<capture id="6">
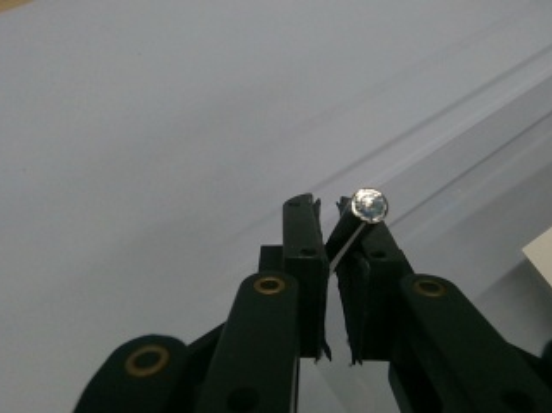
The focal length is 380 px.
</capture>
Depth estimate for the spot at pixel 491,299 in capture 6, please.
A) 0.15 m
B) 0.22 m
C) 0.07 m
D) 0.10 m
A
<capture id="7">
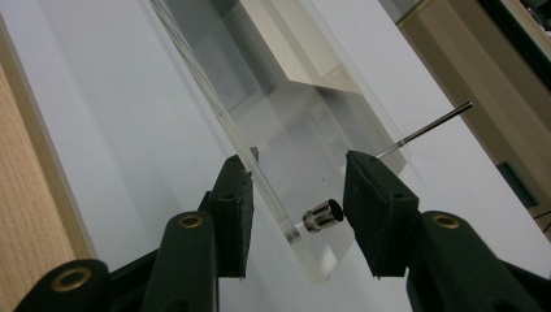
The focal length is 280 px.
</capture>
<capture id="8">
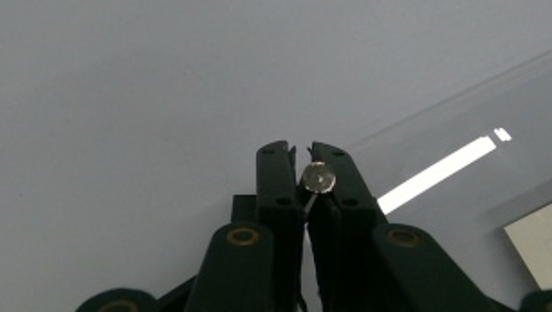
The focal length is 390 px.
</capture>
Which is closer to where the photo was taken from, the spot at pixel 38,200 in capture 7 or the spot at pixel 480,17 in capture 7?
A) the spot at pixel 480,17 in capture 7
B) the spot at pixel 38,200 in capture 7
B
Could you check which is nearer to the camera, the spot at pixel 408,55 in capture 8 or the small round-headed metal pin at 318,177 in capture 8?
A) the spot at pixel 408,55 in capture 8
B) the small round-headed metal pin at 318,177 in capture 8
B
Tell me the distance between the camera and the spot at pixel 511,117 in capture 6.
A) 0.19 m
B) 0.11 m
A
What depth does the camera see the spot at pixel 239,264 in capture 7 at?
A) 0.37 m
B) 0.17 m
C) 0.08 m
C
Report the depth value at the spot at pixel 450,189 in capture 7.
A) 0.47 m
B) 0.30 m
B
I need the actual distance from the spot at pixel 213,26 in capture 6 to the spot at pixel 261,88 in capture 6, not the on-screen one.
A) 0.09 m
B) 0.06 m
B
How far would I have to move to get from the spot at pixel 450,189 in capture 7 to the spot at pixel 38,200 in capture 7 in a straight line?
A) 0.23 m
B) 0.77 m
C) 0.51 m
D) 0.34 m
D
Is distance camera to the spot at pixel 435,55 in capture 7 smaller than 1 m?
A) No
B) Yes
A
